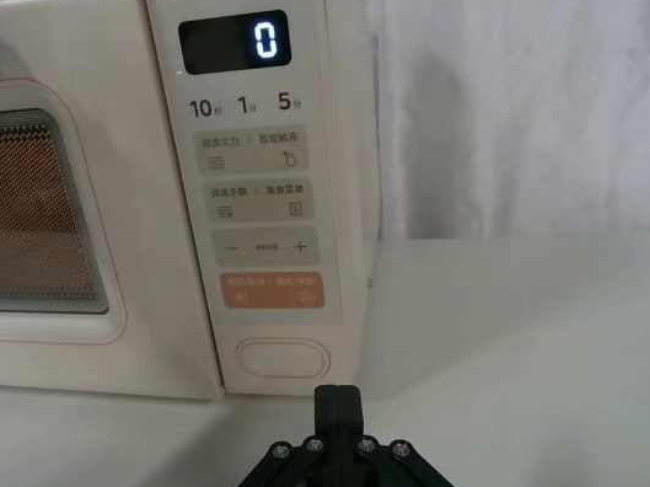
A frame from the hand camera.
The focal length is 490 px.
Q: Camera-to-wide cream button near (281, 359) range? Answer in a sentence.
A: The camera is 29.1 cm from the wide cream button near (281, 359).
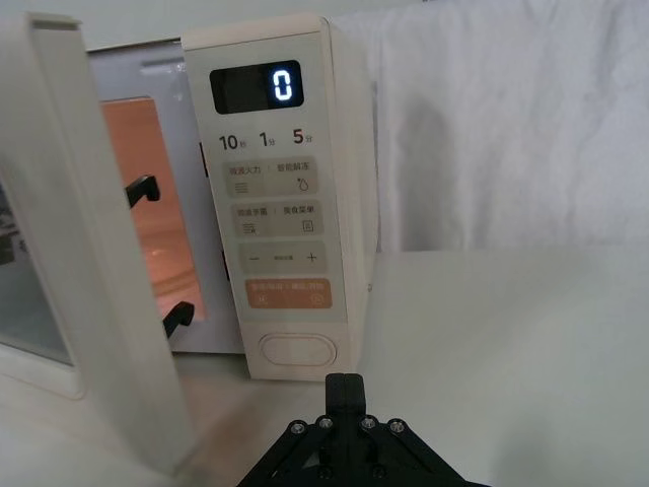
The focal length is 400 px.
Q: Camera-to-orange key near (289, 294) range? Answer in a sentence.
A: The camera is 27.0 cm from the orange key near (289, 294).
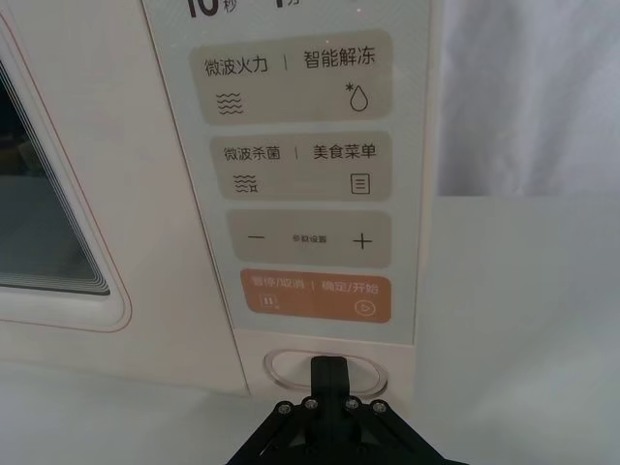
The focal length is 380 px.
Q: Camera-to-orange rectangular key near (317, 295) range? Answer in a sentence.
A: The camera is 14.9 cm from the orange rectangular key near (317, 295).
